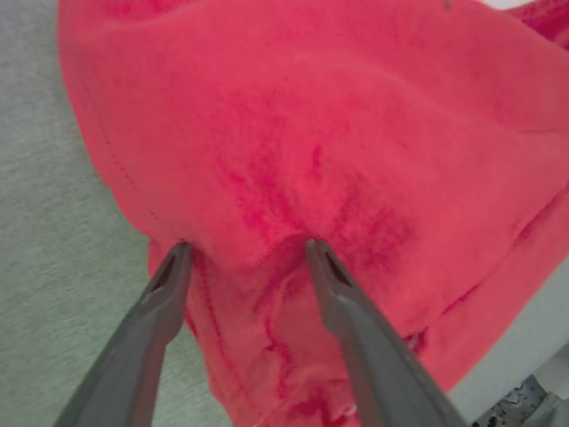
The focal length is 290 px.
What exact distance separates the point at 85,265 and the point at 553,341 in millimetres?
353

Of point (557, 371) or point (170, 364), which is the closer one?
point (170, 364)

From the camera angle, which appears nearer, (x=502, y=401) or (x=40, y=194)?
(x=40, y=194)

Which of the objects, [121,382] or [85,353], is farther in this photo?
[85,353]

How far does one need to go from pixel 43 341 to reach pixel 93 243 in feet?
0.16

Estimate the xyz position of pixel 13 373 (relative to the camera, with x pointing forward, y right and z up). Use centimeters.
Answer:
(11.1, -11.8, -7.1)

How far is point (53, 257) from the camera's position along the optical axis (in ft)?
0.38

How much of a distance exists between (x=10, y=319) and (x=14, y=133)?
0.08 metres

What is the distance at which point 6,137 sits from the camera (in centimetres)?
10.5

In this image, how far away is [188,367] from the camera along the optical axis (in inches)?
5.47

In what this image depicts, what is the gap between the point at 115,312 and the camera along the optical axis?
125mm

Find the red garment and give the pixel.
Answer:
(348, 131)

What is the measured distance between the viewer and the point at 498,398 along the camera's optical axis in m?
0.24

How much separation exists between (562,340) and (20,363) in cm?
38.6

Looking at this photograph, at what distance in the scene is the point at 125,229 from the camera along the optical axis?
0.12 meters

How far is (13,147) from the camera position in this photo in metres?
0.11

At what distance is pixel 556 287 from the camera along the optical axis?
0.799 feet

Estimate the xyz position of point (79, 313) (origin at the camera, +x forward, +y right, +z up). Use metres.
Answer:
(0.119, -0.091, -0.045)
